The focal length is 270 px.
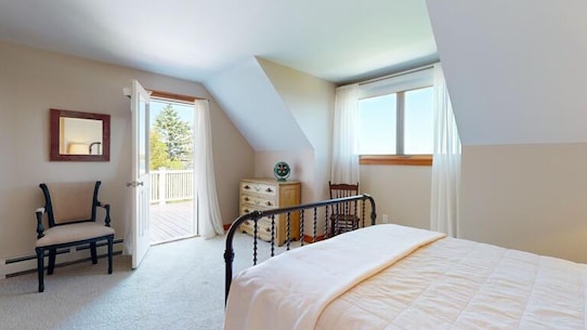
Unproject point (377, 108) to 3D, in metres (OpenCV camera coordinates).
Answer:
(1.15, -0.78, 3.80)

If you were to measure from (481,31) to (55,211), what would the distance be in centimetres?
414

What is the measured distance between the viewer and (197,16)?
2.19 meters

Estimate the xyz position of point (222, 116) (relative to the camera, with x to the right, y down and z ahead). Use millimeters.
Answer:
(-1173, -803, 4389)

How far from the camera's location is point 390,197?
3621 mm

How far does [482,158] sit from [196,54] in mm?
3066

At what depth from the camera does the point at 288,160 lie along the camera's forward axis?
4.20m

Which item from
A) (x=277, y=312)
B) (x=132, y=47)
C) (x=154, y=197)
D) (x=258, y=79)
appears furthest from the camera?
(x=154, y=197)

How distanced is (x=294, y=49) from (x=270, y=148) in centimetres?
192

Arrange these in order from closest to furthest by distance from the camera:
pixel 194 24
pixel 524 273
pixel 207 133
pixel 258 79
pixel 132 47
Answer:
pixel 524 273, pixel 194 24, pixel 132 47, pixel 258 79, pixel 207 133

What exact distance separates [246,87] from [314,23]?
4.98 ft

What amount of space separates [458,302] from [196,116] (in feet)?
12.8

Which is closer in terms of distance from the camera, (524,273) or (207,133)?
(524,273)

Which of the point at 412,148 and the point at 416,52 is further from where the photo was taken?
the point at 412,148

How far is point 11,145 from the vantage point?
266 centimetres

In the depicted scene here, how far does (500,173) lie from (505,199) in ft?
0.73

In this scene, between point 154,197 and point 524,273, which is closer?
point 524,273

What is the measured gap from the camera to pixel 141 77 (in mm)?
3499

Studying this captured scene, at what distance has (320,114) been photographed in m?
3.91

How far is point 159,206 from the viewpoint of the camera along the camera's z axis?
615cm

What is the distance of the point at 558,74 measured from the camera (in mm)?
1856

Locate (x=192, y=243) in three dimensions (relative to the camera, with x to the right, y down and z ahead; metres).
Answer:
(-1.43, 1.10, 3.77)

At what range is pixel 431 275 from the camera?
1.22 meters
